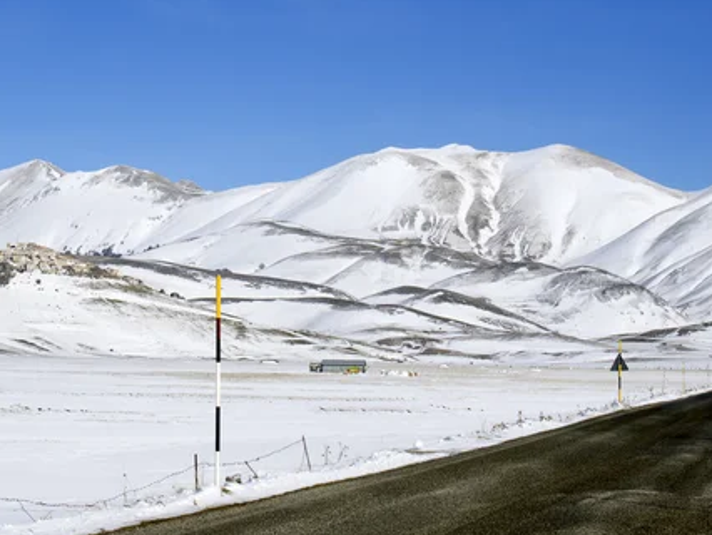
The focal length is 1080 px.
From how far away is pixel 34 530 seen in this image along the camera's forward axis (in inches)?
556

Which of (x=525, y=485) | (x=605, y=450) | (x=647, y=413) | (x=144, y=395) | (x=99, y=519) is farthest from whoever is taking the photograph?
(x=144, y=395)

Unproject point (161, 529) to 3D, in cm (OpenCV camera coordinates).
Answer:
(-259, 348, 1448)

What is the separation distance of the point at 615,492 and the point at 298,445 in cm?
1458

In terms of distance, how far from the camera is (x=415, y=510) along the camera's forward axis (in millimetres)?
16052

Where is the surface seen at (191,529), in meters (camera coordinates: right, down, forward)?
(-2.18, 3.46, 14.43)

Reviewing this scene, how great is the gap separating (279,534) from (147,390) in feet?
166

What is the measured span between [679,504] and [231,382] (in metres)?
60.4

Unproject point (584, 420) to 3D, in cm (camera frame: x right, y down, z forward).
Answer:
(843, 565, 4044)

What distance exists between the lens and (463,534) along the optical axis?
46.0ft

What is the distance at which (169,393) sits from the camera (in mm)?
59820

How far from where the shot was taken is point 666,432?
33.9 meters

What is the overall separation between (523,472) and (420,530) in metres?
7.71

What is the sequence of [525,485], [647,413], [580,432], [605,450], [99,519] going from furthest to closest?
1. [647,413]
2. [580,432]
3. [605,450]
4. [525,485]
5. [99,519]

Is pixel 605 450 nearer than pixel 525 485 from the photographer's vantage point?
No

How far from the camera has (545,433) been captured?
32.9 meters

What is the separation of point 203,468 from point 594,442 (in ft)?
36.0

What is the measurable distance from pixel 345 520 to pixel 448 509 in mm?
1961

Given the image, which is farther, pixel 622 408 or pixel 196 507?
pixel 622 408

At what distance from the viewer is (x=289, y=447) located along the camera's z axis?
1226 inches

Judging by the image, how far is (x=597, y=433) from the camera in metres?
32.9

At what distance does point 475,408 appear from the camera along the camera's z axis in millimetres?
55214

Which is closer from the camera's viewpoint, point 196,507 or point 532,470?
point 196,507
